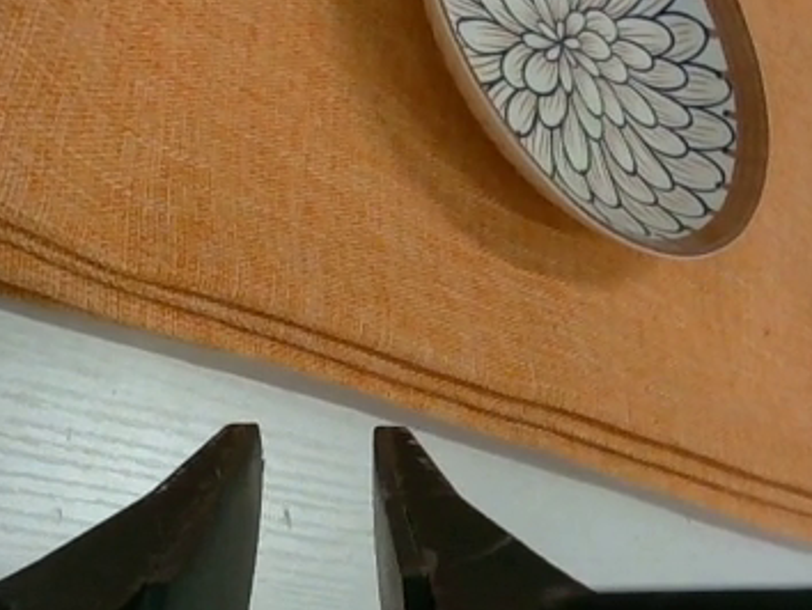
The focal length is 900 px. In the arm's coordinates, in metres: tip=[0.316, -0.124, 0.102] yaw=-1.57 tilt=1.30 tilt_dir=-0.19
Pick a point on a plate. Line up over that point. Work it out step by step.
Plate: at (583, 12)
Spot straight below the gripper: (118, 523)
Error right in the picture ~ 0.178 m
Error up in the picture ~ 0.231 m
Picture right, in the arm's axes = (cos(yaw), sin(yaw)) = (cos(-1.57), sin(-1.57)) = (0.001, -1.000)
Picture up, in the arm's axes = (-sin(yaw), cos(yaw)) = (1.000, 0.001)
Move = error right * picture right + error up * picture up = 0.178 * (0.001, -1.000) + 0.231 * (1.000, 0.001) = (0.231, -0.178) m
Target = tip + move = (0.316, -0.124) + (0.231, -0.178) = (0.547, -0.302) m
Length of the move = sqrt(0.231**2 + (-0.178)**2) = 0.292 m
Lined up already (within 0.02 m)? 0.292 >= 0.02, so no
